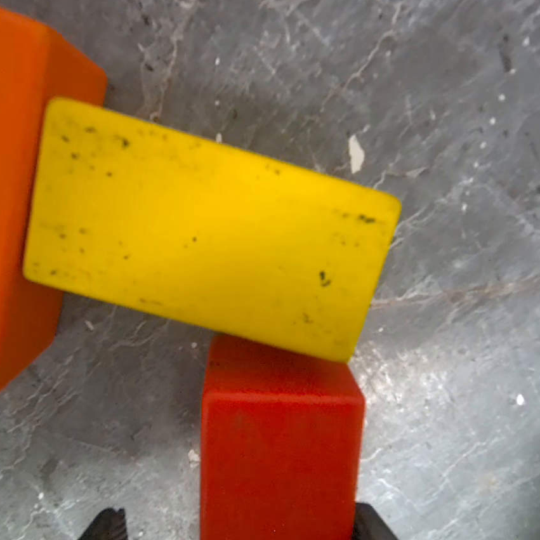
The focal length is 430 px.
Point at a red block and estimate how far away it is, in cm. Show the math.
Position in the image: (283, 405)
Opposite edges: (200, 501), (353, 516)
Span in the image = sqrt((353 - 200)**2 + (516 - 501)**2) = 154 px
Physical span ~ 2.9 cm
Distance from the camera = focal length * physical span / span in the image = 430 * 2.9 / 154 = 8.1 cm
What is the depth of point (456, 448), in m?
0.110
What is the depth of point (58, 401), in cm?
10.7
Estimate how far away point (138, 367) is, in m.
0.105
